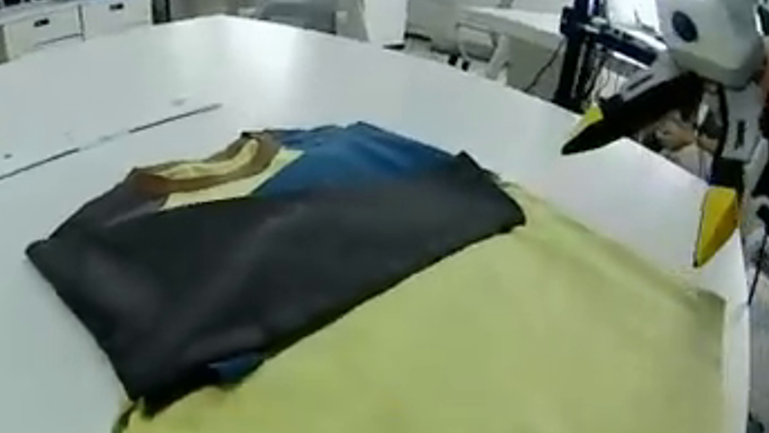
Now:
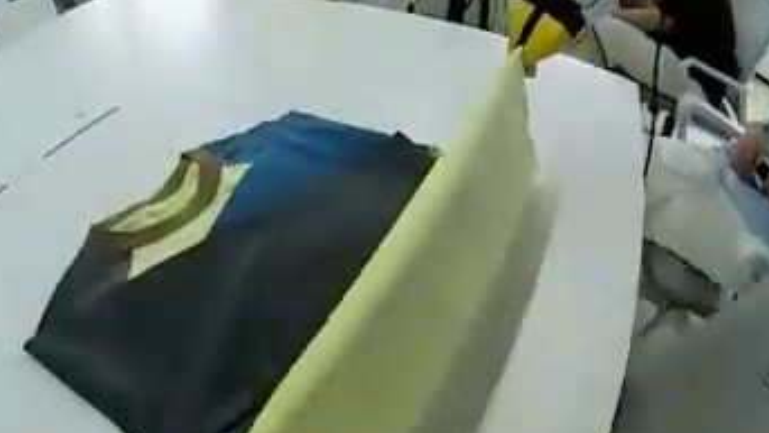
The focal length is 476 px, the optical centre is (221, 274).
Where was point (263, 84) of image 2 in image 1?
[382, 116]
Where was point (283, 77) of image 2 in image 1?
[403, 115]
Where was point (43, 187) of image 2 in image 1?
[122, 157]
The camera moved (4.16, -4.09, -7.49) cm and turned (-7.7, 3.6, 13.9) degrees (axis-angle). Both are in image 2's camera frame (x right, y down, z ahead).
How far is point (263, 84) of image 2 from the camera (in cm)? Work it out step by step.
Same point in image 1: (382, 116)
Lens distortion: too large to triangulate
Depth by eye: about 52.3 cm
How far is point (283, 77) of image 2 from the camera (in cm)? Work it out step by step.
Same point in image 1: (403, 115)
Lens distortion: too large to triangulate
Depth by eye: about 52.9 cm
